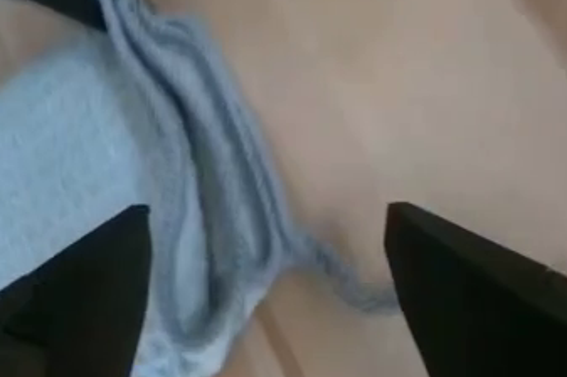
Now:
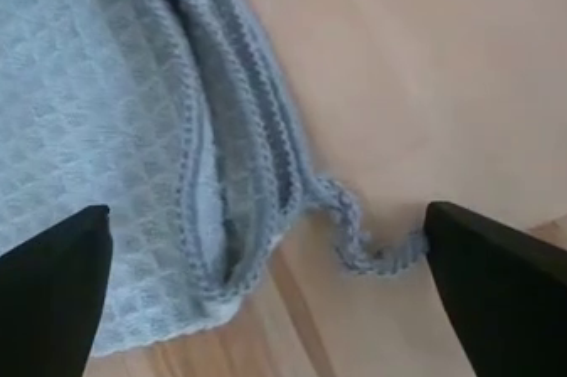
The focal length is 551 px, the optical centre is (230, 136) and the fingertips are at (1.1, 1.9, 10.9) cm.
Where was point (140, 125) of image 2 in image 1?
[147, 192]
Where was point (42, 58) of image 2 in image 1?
[64, 136]
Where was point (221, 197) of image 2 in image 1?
[206, 259]
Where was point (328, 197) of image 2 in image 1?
[307, 251]
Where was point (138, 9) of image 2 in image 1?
[140, 92]
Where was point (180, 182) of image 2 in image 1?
[164, 247]
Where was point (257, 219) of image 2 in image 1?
[236, 275]
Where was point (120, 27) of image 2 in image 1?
[127, 109]
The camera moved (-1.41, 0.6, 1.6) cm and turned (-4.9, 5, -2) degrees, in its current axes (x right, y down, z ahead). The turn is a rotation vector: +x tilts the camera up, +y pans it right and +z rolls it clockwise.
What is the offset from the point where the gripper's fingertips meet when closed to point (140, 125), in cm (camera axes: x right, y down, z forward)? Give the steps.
In image 1: (147, 192)
Lens distortion: small
Corrected for the turn = (147, 192) rotated by (4.9, -5, 2) degrees = (96, 141)
Shift in x = 96 - 140 = -44 px
Pixels from centre = 96 - 230 = -134 px
Depth = (focal length × move right - pixels from centre × move ahead) / shift = (551 × (-1.41) - (-134) × 1.6) / (-44) = (-776.91 - (-214.4)) / (-44) = -562.51 / (-44) = 12.8 cm
Right of the camera = (x - centre x) × depth / focal length = (140 - 230) × 12.8 / 551 = -2.1 cm
Down from the camera = (y - centre y) × depth / focal length = (125 - 136) × 12.8 / 551 = -0.3 cm
Offset = (right, down, depth) - fingertips = (-2.1, -0.3, 12.8) - (1.1, 1.9, 10.9) = (-3.2, -2.2, 1.9) cm
Between the fingers? no
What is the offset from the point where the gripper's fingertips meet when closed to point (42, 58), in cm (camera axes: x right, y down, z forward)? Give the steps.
In image 1: (64, 136)
Lens distortion: small
Corrected for the turn = (64, 136) rotated by (4.9, -5, 2) degrees = (10, 81)
Shift in x = 10 - 42 = -32 px
Pixels from centre = 10 - 230 = -220 px
Depth = (focal length × move right - pixels from centre × move ahead) / shift = (551 × (-1.41) - (-220) × 1.6) / (-32) = (-776.91 - (-352)) / (-32) = -424.91 / (-32) = 13.3 cm
Right of the camera = (x - centre x) × depth / focal length = (42 - 230) × 13.3 / 551 = -4.5 cm
Down from the camera = (y - centre y) × depth / focal length = (58 - 136) × 13.3 / 551 = -1.9 cm
Offset = (right, down, depth) - fingertips = (-4.5, -1.9, 13.3) - (1.1, 1.9, 10.9) = (-5.6, -3.8, 2.4) cm
Between the fingers? no
